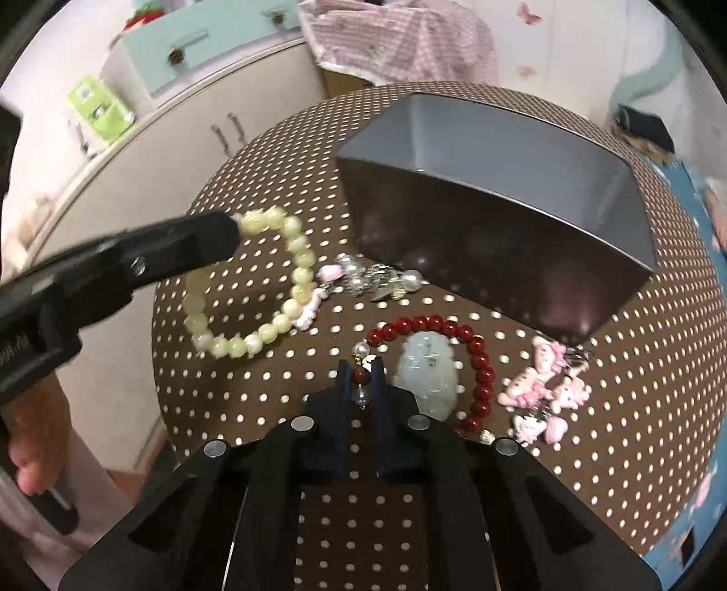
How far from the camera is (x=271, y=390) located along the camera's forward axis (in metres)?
0.138

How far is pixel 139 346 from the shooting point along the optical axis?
0.626 meters

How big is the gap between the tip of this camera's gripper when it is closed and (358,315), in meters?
0.038

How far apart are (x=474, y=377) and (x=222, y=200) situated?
0.255 m

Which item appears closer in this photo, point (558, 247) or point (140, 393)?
point (558, 247)

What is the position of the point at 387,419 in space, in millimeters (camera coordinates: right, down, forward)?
(9, 36, 82)

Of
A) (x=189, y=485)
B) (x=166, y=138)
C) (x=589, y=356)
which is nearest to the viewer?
(x=189, y=485)

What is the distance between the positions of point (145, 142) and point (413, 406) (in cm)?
79.9

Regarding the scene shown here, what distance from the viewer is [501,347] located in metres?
0.129

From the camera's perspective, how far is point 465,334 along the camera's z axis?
0.429 ft

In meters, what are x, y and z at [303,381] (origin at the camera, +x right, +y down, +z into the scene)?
(-0.028, 0.041, 0.139)

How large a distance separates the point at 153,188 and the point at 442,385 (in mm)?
785

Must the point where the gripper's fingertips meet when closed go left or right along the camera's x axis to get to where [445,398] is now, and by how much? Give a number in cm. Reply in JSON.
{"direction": "right", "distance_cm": 3.9}

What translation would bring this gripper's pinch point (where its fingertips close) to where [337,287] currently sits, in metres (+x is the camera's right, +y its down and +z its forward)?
(-0.013, -0.045, 0.033)

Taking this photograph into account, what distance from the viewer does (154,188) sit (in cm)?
54.8

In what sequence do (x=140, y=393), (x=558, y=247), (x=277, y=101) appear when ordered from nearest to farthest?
(x=558, y=247), (x=140, y=393), (x=277, y=101)

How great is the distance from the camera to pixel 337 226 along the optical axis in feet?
0.621

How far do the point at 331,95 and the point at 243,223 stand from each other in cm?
115.6

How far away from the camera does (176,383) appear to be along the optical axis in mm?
148

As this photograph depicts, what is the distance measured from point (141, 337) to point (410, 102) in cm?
84.4

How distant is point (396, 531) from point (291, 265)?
16.3 centimetres

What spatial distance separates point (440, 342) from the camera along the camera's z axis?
12.8 cm

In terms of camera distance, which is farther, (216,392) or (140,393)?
(140,393)

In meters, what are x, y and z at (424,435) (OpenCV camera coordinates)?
(0.019, 0.037, 0.071)

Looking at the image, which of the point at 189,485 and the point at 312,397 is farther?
the point at 312,397

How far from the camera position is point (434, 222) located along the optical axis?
0.360ft

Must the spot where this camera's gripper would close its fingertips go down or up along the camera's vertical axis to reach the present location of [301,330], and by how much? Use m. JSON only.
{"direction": "up", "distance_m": 0.021}
